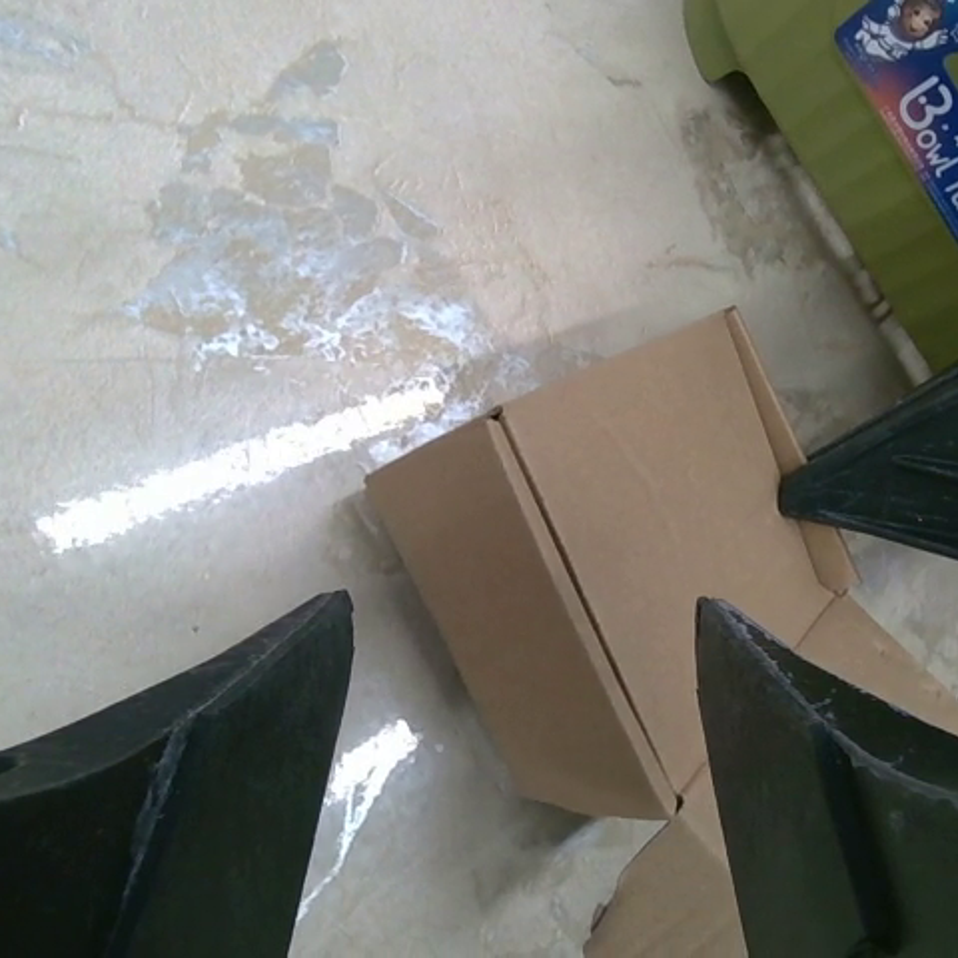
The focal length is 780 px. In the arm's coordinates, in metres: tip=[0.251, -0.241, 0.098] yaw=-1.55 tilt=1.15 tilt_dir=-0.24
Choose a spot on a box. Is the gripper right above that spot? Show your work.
Box: pixel (561, 529)
Spot straight below the gripper: (373, 634)
Error right in the image ≈ 0.018 m
Error up in the image ≈ 0.020 m
Image right, in the arm's axes = (cos(yaw), sin(yaw)) = (cos(-1.55), sin(-1.55)) = (0.021, -1.000)
Image up, in the arm's axes = (-sin(yaw), cos(yaw)) = (1.000, 0.021)
Move = error right · image right + error up · image up = 0.018 · (0.021, -1.000) + 0.020 · (1.000, 0.021) = (0.020, -0.018) m
Goal = tip + move = (0.251, -0.241) + (0.020, -0.018) = (0.271, -0.259) m
Length of the move = √(0.020² + (-0.018)²) = 0.027 m
Lined up (within 0.02 m)? 0.027 ≥ 0.02, so no
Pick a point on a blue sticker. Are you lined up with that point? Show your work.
Blue sticker: pixel (899, 40)
Spot straight below the gripper: (373, 634)
Error right in the image ≈ 0.150 m
Error up in the image ≈ 0.206 m
Image right, in the arm's axes = (cos(yaw), sin(yaw)) = (cos(-1.55), sin(-1.55)) = (0.021, -1.000)
Image up, in the arm's axes = (-sin(yaw), cos(yaw)) = (1.000, 0.021)
Move = error right · image right + error up · image up = 0.150 · (0.021, -1.000) + 0.206 · (1.000, 0.021) = (0.209, -0.146) m
Goal = tip + move = (0.251, -0.241) + (0.209, -0.146) = (0.460, -0.387) m
Length of the move = √(0.209² + (-0.146)²) = 0.255 m
Lined up (within 0.02 m)? 0.255 ≥ 0.02, so no
